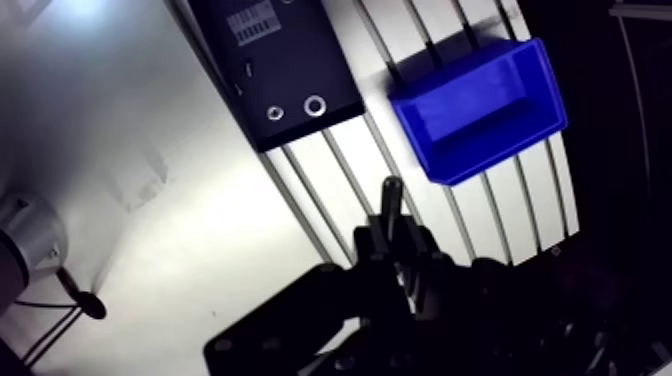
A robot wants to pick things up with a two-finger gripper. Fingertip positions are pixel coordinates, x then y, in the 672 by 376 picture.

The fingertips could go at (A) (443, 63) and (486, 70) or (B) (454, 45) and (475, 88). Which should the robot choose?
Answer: B

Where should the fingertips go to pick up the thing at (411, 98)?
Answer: [[463, 45], [480, 82]]

